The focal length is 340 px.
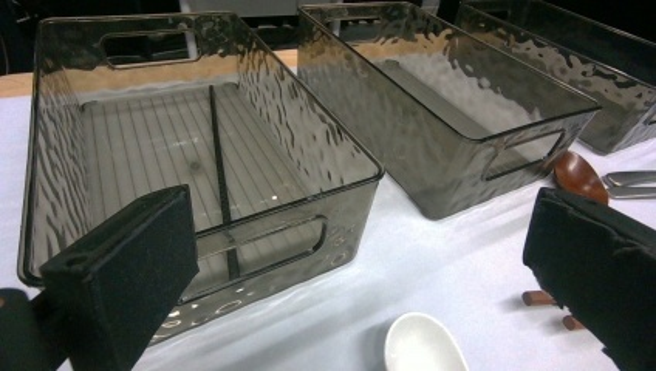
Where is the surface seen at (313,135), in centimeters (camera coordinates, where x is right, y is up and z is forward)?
(-1.0, 3.6, 23.8)

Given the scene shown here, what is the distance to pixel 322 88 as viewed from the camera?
1.165 feet

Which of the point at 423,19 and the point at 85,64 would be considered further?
the point at 423,19

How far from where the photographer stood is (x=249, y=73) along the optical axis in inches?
12.68

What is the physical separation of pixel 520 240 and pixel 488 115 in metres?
0.16

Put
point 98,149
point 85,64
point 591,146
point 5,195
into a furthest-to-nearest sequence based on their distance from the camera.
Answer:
point 591,146, point 85,64, point 98,149, point 5,195

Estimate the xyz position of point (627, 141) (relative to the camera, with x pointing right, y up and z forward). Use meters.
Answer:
(0.315, 0.047, 0.351)

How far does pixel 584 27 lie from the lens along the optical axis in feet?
1.49

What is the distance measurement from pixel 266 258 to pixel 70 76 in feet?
0.82

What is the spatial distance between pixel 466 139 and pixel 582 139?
25.2 centimetres

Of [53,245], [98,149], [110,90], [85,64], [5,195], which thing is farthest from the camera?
[110,90]

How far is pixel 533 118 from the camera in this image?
31.6cm

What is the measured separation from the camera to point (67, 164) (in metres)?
0.21

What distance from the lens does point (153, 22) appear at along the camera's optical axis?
0.30m

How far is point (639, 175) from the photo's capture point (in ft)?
1.07

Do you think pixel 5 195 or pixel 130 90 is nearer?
pixel 5 195

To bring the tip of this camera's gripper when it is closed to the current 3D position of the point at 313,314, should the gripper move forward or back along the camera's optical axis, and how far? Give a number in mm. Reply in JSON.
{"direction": "forward", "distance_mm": 81}

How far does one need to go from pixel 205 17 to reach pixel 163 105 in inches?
3.65

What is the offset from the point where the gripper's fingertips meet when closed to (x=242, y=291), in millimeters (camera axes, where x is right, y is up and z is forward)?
(-55, -49, 65)

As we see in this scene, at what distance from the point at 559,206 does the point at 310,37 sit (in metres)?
0.33

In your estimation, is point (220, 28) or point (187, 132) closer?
point (187, 132)

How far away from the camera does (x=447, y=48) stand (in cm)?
38.1

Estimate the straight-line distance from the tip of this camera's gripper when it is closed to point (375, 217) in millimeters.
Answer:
145

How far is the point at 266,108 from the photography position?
30.7cm

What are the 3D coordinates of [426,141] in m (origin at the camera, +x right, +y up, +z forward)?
(0.069, 0.031, 0.236)

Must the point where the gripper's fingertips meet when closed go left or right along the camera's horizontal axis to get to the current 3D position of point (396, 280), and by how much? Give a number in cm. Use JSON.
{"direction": "right", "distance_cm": 3.5}

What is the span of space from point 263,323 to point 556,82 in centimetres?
30.5
